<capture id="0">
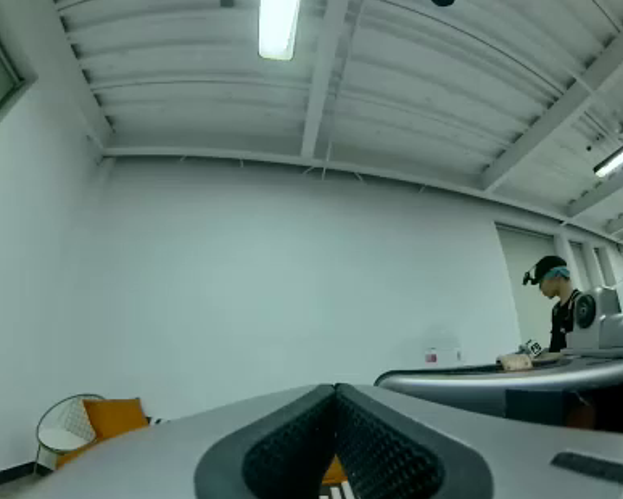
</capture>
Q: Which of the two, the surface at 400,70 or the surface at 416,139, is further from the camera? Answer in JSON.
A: {"estimate": "surface at 416,139"}
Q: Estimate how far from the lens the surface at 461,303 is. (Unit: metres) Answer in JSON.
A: {"estimate_m": 2.2}
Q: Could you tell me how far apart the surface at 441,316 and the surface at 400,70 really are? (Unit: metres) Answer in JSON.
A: {"estimate_m": 2.3}
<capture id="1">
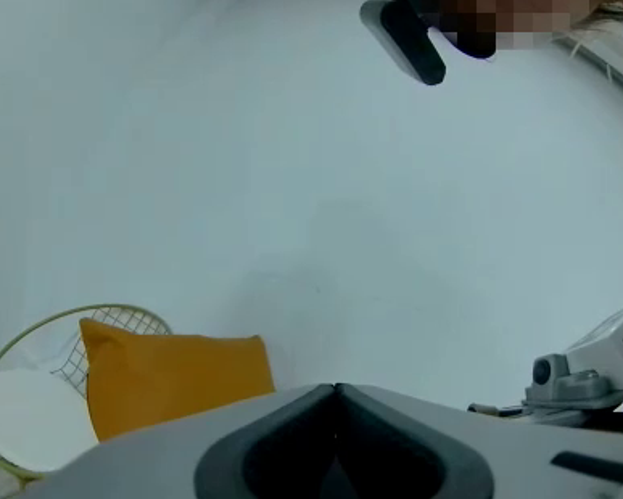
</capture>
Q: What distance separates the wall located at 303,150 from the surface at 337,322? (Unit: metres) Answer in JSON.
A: {"estimate_m": 0.6}
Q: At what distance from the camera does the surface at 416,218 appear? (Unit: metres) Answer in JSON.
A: {"estimate_m": 0.7}
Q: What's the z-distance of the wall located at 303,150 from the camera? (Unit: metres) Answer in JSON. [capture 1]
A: {"estimate_m": 0.8}
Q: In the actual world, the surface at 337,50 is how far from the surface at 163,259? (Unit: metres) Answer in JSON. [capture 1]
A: {"estimate_m": 1.2}
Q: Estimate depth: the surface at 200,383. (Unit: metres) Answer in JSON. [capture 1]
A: {"estimate_m": 0.3}
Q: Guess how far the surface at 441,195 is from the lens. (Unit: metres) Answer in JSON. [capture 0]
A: {"estimate_m": 2.9}
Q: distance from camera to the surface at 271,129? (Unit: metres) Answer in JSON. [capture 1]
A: {"estimate_m": 0.9}
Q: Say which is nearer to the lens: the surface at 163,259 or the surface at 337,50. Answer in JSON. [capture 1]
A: {"estimate": "surface at 163,259"}
